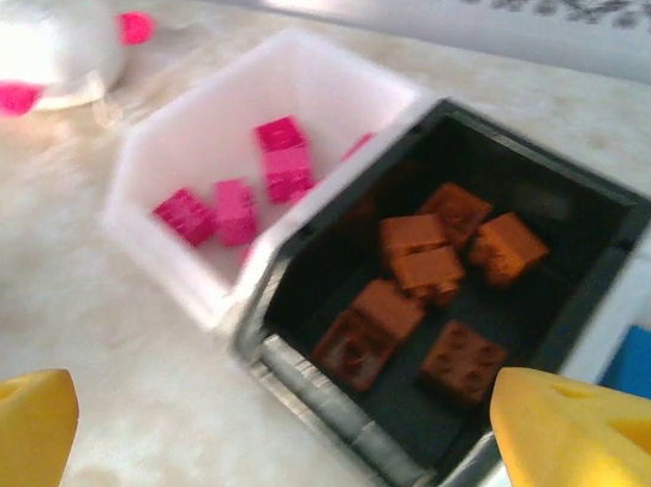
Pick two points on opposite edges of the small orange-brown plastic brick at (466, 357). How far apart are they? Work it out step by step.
Real size: about 3.5 cm
Opposite edges: (445, 393), (480, 336)
Apparent size = sqrt((480 - 445)^2 + (393 - 336)^2) = 67 px
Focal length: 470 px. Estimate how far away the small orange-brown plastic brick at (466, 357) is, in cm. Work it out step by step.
Depth = focal length * real size / apparent size = 470 * 3.5 / 67 = 24.6 cm
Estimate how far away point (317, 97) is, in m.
0.341
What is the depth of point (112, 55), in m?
0.386
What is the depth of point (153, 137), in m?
0.280
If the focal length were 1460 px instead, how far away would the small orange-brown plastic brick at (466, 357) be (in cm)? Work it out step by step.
Depth = focal length * real size / apparent size = 1460 * 3.5 / 67 = 76.3 cm
